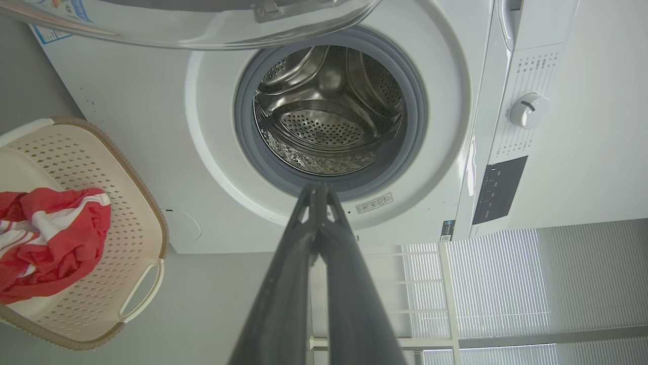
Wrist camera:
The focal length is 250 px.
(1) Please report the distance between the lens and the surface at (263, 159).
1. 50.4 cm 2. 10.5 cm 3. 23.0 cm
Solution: 1.
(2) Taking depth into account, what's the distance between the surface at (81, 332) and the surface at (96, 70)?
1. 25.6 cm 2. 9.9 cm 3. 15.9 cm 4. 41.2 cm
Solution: 4.
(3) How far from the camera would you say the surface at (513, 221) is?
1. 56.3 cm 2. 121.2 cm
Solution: 1.
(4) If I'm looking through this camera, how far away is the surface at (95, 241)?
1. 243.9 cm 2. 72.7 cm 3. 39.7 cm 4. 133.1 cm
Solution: 3.
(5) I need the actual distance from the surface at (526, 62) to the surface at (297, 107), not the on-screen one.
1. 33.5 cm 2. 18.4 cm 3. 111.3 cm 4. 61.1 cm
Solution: 4.
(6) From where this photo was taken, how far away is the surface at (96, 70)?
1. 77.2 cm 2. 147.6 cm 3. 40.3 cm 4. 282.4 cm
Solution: 3.
